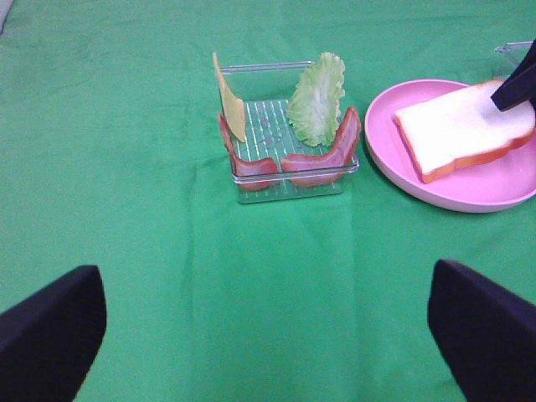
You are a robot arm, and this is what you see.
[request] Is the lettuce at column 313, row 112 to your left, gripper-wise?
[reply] No
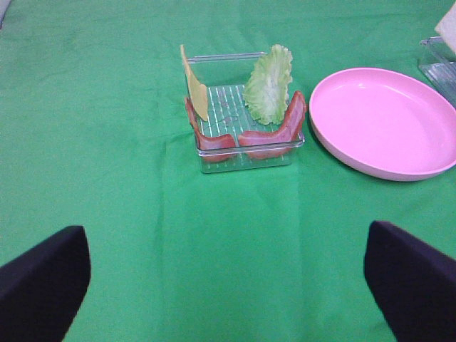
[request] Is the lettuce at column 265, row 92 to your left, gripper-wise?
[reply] No
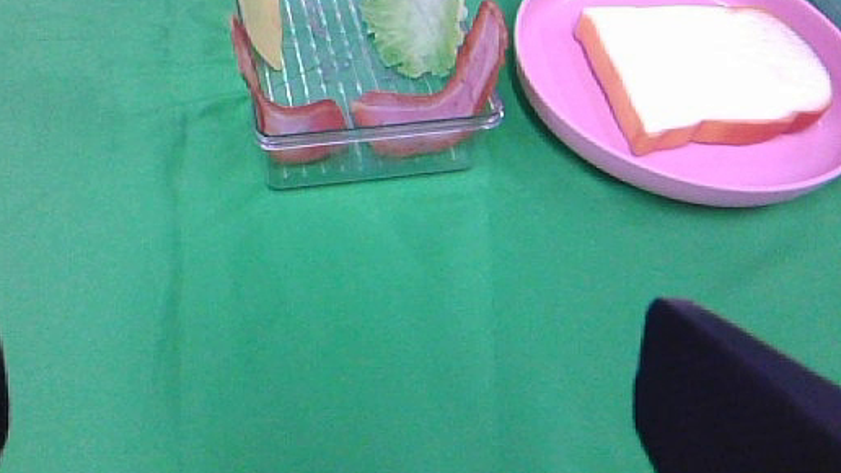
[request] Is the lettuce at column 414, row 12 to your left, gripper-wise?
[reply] No
